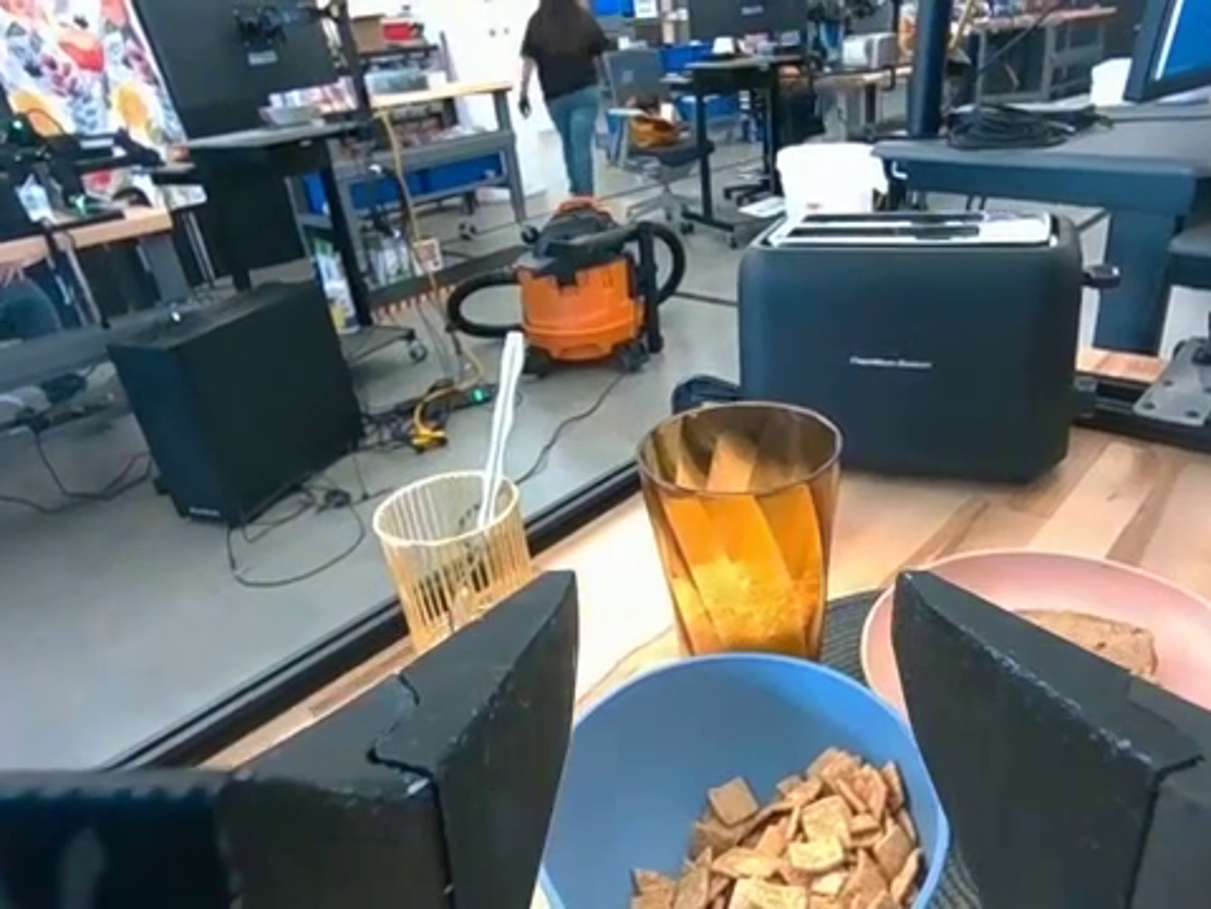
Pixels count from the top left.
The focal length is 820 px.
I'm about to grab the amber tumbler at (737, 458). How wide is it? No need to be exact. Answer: around 8 cm
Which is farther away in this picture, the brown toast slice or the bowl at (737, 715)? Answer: the brown toast slice
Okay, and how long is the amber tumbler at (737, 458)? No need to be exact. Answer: around 12 cm
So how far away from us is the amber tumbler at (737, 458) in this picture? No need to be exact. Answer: around 40 cm
